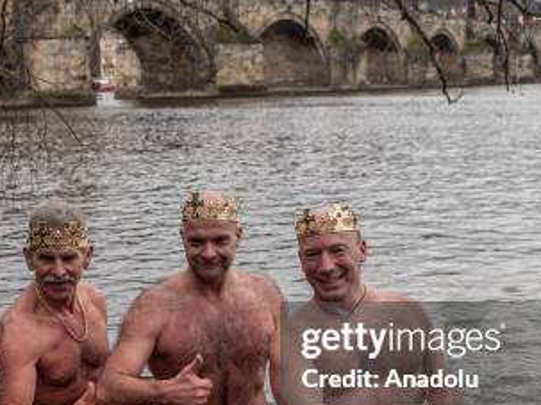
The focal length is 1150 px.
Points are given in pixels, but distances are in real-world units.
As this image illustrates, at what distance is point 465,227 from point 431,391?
1125cm

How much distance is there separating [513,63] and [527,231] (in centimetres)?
845

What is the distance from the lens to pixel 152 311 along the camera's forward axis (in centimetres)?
402

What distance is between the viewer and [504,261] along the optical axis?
1240 centimetres

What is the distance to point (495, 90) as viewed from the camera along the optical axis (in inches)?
3178

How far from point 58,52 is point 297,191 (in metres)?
37.2

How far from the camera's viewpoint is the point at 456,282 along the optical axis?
11208 mm

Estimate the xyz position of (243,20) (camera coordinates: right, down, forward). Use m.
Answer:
(-1.54, -10.32, 65.51)

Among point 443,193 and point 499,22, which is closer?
point 499,22

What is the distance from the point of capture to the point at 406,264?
12.2m

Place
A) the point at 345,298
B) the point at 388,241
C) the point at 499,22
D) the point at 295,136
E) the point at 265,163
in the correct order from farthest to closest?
1. the point at 295,136
2. the point at 265,163
3. the point at 388,241
4. the point at 499,22
5. the point at 345,298

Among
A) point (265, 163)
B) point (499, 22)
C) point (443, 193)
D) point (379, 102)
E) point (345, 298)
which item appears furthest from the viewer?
point (379, 102)

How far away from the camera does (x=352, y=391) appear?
382 centimetres

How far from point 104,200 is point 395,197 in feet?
15.0

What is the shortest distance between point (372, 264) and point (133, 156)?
1446cm

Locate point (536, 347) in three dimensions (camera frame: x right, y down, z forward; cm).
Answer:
(200, 109, 879)

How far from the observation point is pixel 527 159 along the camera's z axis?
972 inches

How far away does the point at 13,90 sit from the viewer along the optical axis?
5852mm

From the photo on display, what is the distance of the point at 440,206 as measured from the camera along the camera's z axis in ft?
56.0

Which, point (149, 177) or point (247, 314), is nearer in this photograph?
point (247, 314)

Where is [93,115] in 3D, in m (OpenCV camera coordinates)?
(-7.10, -3.52, 45.89)

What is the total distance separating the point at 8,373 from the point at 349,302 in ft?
4.05

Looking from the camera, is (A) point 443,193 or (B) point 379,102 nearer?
(A) point 443,193
